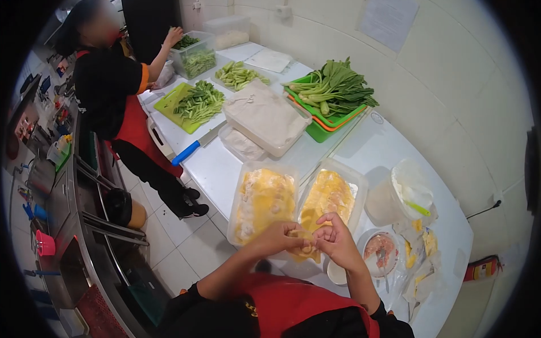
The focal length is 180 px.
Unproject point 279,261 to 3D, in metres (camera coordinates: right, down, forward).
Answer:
(0.023, 0.253, 0.434)

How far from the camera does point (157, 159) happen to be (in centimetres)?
66.5

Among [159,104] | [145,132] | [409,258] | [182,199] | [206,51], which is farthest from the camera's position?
[182,199]

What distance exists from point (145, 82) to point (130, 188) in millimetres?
1555

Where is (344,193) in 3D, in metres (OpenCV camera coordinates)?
(0.227, 0.075, 0.505)

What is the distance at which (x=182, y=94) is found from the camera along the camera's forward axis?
695 mm

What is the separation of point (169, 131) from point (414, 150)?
1142 mm

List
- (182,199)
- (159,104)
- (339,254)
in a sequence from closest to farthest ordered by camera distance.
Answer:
(339,254), (159,104), (182,199)

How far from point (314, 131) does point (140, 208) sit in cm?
152.1

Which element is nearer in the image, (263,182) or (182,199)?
(263,182)

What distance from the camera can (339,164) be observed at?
21.73 inches

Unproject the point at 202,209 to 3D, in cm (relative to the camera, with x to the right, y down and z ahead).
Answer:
(-56.9, 33.8, 137.4)

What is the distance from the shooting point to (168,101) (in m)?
0.68

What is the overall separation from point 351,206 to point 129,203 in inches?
59.05

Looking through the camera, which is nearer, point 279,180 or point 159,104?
point 279,180

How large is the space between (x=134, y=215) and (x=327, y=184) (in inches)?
58.35

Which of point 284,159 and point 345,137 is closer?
point 284,159

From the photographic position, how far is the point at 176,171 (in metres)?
0.87

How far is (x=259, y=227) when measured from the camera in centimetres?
41.9

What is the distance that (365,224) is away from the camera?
0.49 m

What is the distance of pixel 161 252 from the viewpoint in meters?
1.16

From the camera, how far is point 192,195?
1417mm

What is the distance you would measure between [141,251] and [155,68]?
4.965ft
